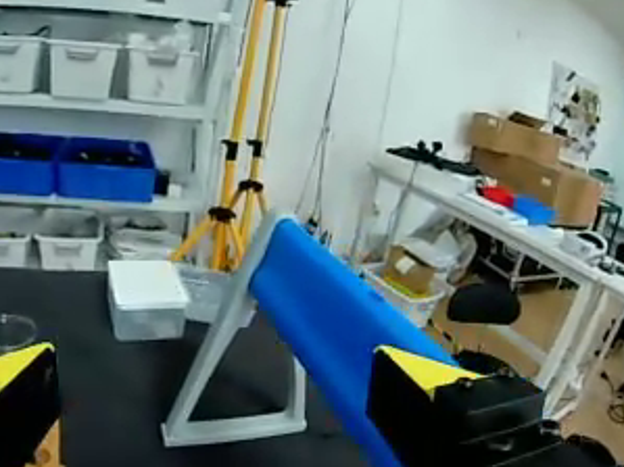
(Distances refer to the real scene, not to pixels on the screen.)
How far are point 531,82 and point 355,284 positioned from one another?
3.97m

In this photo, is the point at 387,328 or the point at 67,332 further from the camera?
the point at 67,332

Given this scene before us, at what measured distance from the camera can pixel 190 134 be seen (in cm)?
229.1

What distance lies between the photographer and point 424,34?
9.137 feet

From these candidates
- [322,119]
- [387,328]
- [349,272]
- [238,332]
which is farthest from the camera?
[322,119]

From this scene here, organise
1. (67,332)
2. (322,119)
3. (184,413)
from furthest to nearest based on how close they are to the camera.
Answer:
(322,119) → (67,332) → (184,413)

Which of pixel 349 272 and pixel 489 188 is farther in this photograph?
pixel 489 188

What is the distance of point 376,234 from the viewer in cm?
309.4

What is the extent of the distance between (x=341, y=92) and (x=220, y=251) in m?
1.35

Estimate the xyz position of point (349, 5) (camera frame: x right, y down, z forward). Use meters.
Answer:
(0.285, -1.385, 2.456)

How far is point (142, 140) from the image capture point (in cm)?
218.5

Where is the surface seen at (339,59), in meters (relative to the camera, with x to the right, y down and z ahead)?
(0.196, -1.052, 2.549)

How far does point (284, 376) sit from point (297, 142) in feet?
7.16

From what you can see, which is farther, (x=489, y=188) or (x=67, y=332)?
(x=489, y=188)

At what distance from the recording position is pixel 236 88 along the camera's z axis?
2008 mm

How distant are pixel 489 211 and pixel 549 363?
0.71m

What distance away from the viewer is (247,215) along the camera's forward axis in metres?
2.10

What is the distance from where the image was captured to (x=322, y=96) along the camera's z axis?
2595 mm

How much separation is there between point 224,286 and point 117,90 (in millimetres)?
1292

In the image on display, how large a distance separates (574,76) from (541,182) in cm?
182.0

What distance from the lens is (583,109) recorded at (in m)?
3.88

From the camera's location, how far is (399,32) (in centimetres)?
269.1

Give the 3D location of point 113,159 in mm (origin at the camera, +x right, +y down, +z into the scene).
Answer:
(-929, -348, 1907)
